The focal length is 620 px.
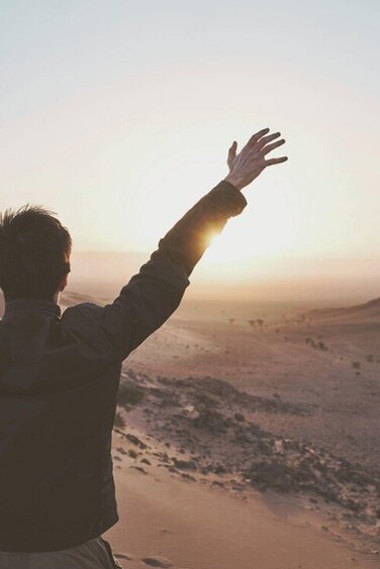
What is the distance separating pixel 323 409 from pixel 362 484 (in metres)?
7.01

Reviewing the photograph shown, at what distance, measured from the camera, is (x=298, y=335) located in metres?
37.0

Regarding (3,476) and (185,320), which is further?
(185,320)

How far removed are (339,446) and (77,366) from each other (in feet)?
39.2

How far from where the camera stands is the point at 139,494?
6.87 m

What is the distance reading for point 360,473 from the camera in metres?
10.1

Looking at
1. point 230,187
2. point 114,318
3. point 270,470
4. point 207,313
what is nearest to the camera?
point 114,318

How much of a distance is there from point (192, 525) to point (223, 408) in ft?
27.5

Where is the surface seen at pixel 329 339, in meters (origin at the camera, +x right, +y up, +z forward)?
(7.86, -3.09, 35.01)

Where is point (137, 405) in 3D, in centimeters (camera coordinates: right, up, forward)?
(-111, -256, 1321)

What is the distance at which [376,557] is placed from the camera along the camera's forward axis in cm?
623

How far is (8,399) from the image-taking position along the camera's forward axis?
1671mm

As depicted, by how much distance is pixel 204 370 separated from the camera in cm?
2199

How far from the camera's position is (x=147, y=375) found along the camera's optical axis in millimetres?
17625

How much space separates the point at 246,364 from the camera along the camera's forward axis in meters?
24.1

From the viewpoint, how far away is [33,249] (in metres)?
1.75

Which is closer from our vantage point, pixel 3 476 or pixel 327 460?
pixel 3 476

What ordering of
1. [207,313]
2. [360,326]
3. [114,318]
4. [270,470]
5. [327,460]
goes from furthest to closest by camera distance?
[207,313], [360,326], [327,460], [270,470], [114,318]

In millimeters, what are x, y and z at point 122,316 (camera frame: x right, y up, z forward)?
(-183, -87, 1697)

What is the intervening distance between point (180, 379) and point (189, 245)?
16419mm

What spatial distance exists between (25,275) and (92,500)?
2.19 ft

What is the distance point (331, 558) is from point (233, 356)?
2026 cm

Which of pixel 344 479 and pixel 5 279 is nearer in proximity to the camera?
pixel 5 279
